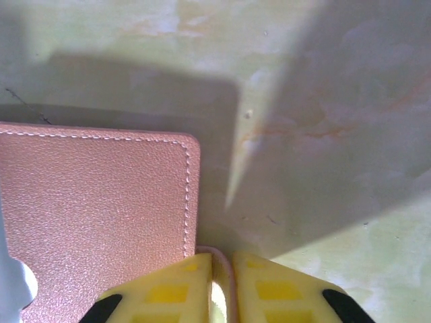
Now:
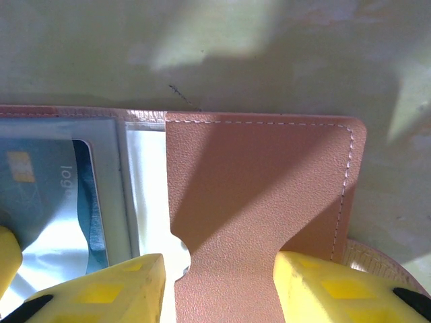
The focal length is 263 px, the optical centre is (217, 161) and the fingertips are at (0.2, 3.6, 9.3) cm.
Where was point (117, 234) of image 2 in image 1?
out of view
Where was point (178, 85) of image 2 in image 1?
[16, 89]
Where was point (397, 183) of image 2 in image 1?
[237, 185]
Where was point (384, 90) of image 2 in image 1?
[217, 98]
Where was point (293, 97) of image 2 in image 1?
[133, 104]
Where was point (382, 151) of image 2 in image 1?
[220, 156]
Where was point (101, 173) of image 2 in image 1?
out of view
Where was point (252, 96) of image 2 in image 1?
[92, 103]
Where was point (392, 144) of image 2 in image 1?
[228, 149]
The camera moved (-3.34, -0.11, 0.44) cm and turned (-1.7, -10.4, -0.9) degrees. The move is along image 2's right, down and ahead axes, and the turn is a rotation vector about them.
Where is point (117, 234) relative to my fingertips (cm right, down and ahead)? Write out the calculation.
In image 1: out of view, so can't triangulate
Depth by eye ≈ 9.5 cm
Right of the camera = (x − centre x) × depth ÷ focal length = (117 − 217) × 9.5 ÷ 263 = -3.6 cm
Down from the camera = (y − centre y) × depth ÷ focal length = (234 − 161) × 9.5 ÷ 263 = 2.6 cm
Offset = (right, down, depth) − fingertips = (-3.6, 2.6, 9.5) − (0.2, 3.6, 9.3) = (-3.8, -1.0, 0.2) cm
If I closed now, would that point be between the fingertips? maybe
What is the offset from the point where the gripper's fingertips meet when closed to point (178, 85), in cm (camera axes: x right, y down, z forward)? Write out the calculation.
In image 1: (16, 89)
Lens distortion: small
Corrected for the turn = (16, 89) rotated by (1.7, 10.4, 0.9) degrees = (83, 86)
Shift in x = 83 − 178 = -95 px
Pixels from centre = 83 − 217 = -134 px
Depth = (focal length × move right − pixels from centre × move ahead) ÷ shift = (263 × (-3.34) − (-134) × 0.44) ÷ (-95) = (-878.42 − (-58.96)) ÷ (-95) = -819.46 ÷ (-95) = 8.6 cm
Right of the camera = (x − centre x) × depth ÷ focal length = (178 − 217) × 8.6 ÷ 263 = -1.3 cm
Down from the camera = (y − centre y) × depth ÷ focal length = (85 − 161) × 8.6 ÷ 263 = -2.5 cm
Offset = (right, down, depth) − fingertips = (-1.3, -2.5, 8.6) − (0.2, 3.6, 9.3) = (-1.5, -6.1, -0.7) cm
If I closed now, would that point be between the fingertips? no
